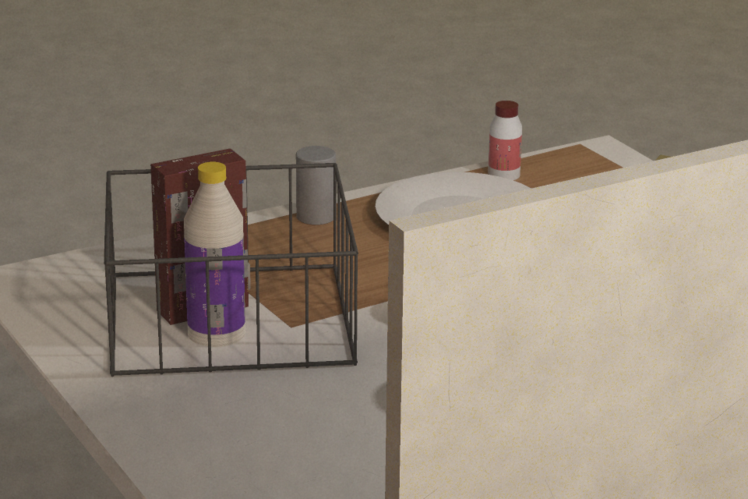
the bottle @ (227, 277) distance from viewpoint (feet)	7.0
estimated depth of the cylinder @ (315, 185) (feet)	8.0
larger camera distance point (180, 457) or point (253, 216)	point (253, 216)
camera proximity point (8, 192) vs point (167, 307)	point (167, 307)
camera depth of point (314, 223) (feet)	8.0
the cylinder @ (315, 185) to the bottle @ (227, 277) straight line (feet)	1.1
